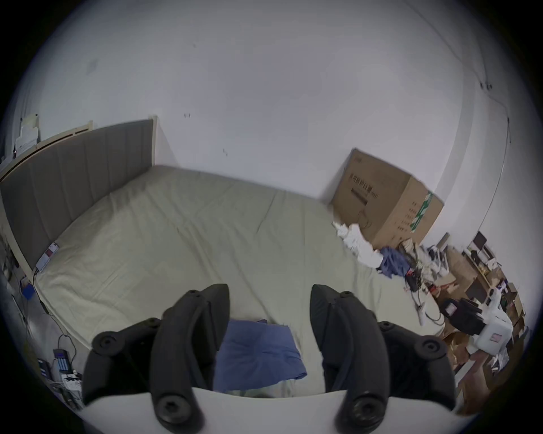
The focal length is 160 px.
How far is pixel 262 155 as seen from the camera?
1.088 meters

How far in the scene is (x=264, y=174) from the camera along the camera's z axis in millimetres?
1168

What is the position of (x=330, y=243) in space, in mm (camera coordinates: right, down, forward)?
(297, 130, 777)

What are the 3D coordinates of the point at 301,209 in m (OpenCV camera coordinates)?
(0.187, -0.050, 1.004)

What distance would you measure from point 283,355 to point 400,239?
3.054 feet

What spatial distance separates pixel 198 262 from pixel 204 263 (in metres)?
0.019

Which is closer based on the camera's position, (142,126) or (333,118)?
(142,126)

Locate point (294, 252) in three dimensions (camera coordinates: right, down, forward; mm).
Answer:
(91, 143, 641)

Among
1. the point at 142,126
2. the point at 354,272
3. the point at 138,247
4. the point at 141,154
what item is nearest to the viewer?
the point at 138,247

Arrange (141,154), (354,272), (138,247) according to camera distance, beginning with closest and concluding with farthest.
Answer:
(138,247) → (354,272) → (141,154)

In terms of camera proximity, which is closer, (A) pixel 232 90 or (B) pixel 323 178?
(A) pixel 232 90

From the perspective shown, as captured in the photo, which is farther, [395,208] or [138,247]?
[395,208]

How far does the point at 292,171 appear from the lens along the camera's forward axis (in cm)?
116.2

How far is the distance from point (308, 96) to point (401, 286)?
51.00 inches

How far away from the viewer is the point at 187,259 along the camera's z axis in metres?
0.459

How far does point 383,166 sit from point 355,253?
53.6 centimetres

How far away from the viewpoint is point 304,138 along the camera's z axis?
103.1 cm

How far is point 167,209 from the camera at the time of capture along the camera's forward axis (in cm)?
62.4

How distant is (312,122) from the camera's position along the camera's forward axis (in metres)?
0.971

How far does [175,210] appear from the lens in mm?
636

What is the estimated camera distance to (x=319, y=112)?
933 mm

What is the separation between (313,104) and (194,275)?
3.869ft

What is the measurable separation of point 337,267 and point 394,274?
1.395 ft
